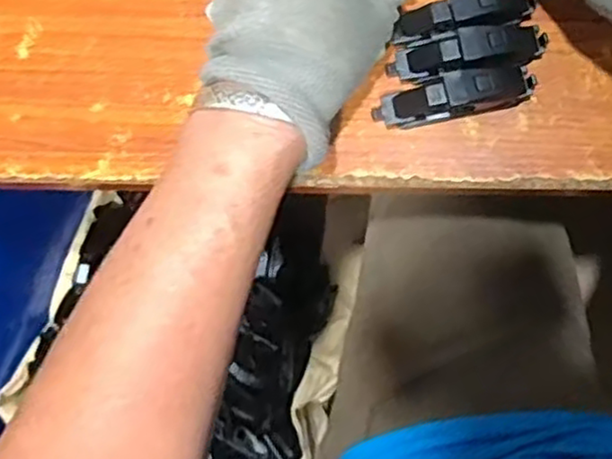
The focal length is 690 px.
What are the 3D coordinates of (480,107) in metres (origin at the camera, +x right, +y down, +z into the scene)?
(0.086, -0.060, 0.329)

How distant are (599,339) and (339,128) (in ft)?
2.16

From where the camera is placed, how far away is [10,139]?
38.1 cm

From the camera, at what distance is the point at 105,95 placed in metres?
0.37

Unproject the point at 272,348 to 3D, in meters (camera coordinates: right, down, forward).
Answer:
(-0.027, 0.122, 0.799)

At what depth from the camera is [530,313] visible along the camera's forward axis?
17.04 inches

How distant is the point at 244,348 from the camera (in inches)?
31.27

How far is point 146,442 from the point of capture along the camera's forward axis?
0.968 ft

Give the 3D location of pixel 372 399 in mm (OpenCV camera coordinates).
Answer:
(44, 99, 441)

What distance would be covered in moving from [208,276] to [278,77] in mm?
86

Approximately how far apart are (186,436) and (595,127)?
0.23 meters

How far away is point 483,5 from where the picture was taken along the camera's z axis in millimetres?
322

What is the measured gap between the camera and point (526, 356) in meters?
0.43

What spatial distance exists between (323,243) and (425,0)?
0.49m

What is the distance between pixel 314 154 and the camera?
1.023 feet

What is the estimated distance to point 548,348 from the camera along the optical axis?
0.43 m
